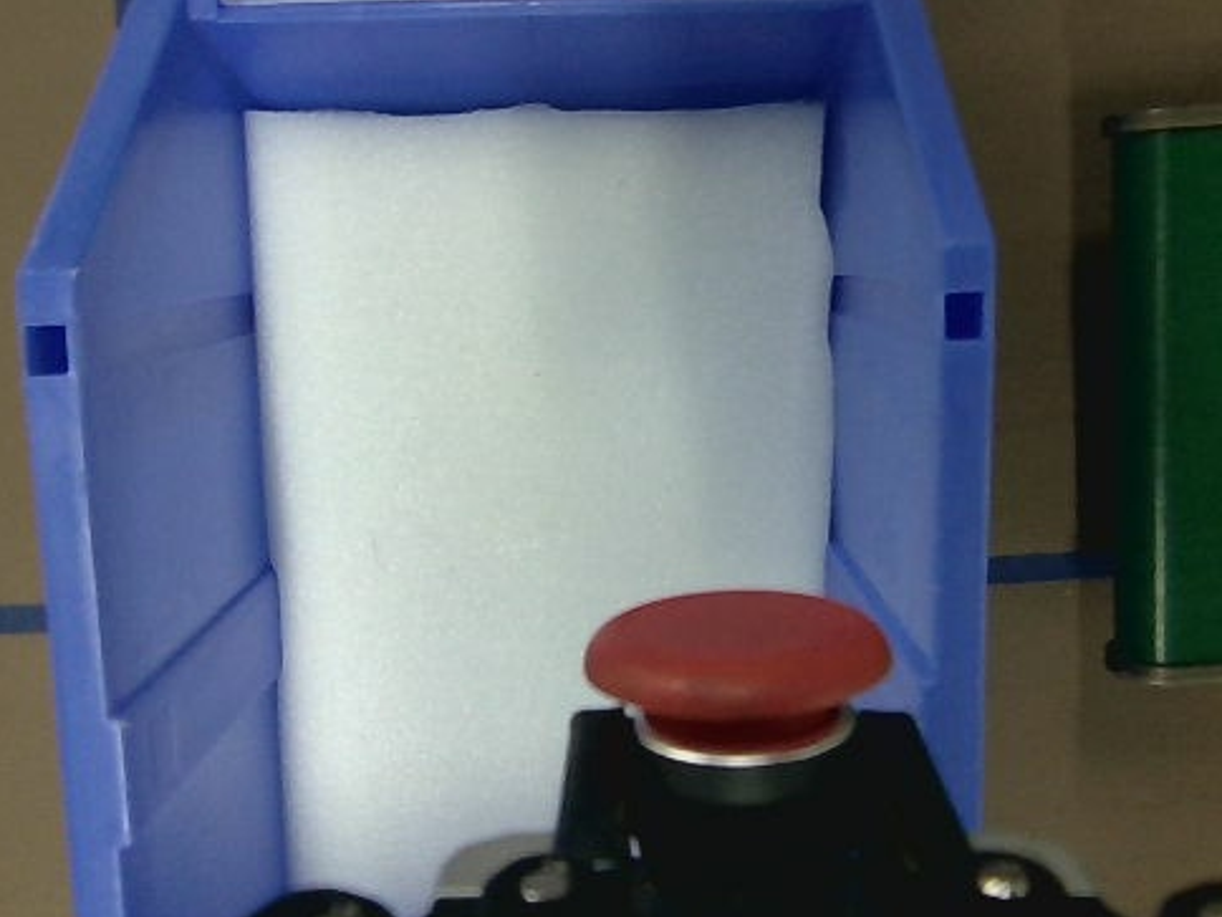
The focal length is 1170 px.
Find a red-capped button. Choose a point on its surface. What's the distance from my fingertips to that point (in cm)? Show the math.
Where the fingertips would meet: pixel (758, 781), depth ≈ 16.0 cm
Red-capped button: pixel (738, 673), depth ≈ 13.4 cm
Forward = object depth − fingertip depth = 13.4 − 16.0 = -2.6 cm
Right of the fingertips ≈ -0.4 cm
Down from the fingertips ≈ -2.2 cm
Total distance = √(forward² + right² + down²) = √((-2.6)² + (-0.4)² + (-2.2)²) = 3.4 cm
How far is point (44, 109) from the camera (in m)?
0.367
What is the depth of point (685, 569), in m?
0.361
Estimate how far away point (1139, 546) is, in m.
0.332
